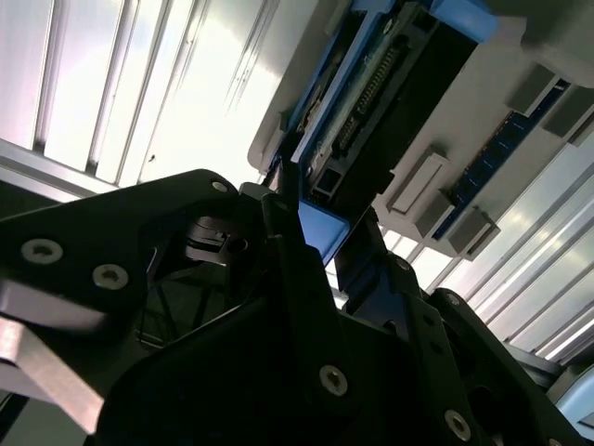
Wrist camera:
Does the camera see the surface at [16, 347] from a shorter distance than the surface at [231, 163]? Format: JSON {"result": true}
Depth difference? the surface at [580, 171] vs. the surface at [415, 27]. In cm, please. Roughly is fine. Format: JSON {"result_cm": 19}
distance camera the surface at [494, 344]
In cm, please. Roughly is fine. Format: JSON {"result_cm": 10}
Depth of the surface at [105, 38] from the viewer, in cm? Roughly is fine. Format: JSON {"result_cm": 24}
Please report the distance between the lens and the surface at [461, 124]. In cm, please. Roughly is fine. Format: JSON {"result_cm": 27}
